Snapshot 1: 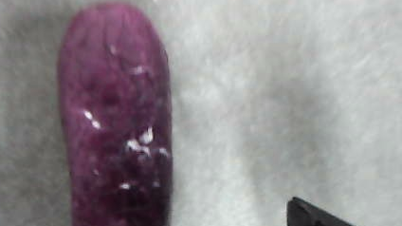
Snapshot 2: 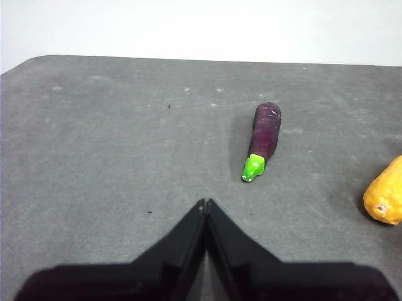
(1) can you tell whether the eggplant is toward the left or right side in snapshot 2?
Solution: Right.
